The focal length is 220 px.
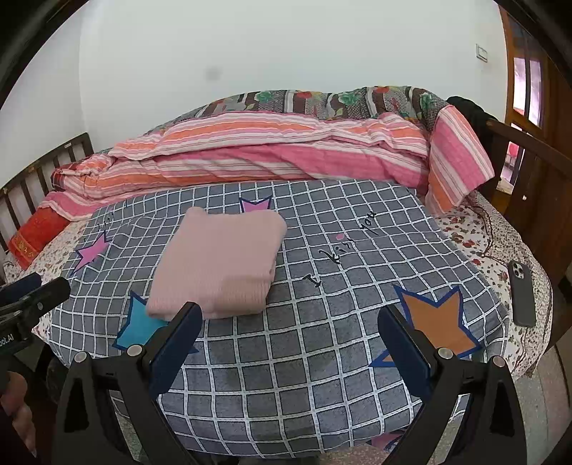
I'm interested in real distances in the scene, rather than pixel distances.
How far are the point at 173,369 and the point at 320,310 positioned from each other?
0.778ft

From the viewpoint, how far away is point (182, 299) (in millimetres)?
256

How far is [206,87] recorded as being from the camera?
64.6cm

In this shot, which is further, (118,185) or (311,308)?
(118,185)

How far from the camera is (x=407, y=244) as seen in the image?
0.389m

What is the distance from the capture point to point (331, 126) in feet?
1.856

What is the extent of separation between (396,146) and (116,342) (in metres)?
0.766

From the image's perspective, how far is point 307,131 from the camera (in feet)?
1.820

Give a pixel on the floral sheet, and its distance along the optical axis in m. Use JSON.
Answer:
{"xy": [476, 247], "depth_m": 0.361}

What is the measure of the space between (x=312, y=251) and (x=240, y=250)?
0.130 meters

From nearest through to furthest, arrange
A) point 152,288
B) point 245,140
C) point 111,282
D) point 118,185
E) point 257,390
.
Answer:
1. point 257,390
2. point 152,288
3. point 111,282
4. point 245,140
5. point 118,185

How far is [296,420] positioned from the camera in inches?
8.05

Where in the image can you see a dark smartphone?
(522,293)

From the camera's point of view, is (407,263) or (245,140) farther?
(245,140)

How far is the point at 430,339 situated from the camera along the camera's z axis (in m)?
0.243

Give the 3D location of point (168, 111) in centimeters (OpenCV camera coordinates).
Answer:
(-52.6, -56.9, 71.3)

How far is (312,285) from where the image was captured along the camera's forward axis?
0.321 meters

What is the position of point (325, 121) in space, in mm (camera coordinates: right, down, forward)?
(109, -379, 601)

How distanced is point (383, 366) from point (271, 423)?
15.9 cm
